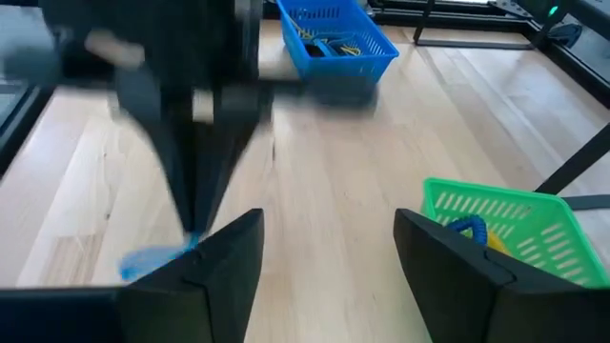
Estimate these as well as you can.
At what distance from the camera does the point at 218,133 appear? about 15.4 centimetres
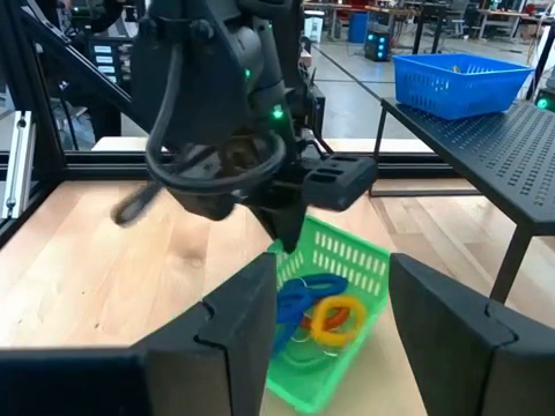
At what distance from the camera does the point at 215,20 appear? about 18.3 centimetres
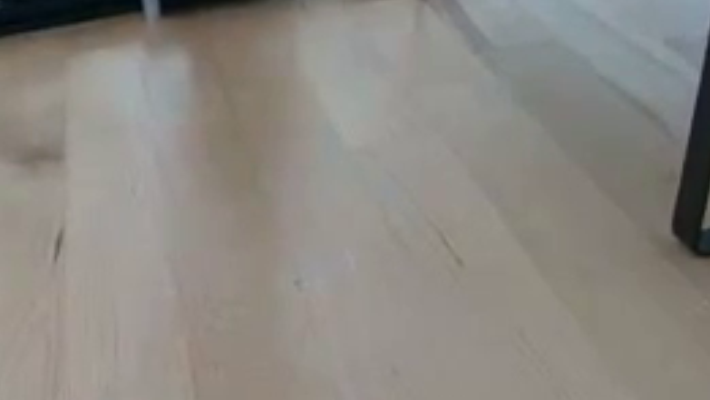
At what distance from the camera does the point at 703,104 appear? about 34.7 centimetres
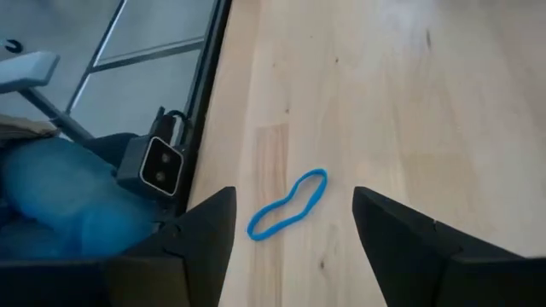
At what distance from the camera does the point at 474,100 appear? about 22.5 centimetres
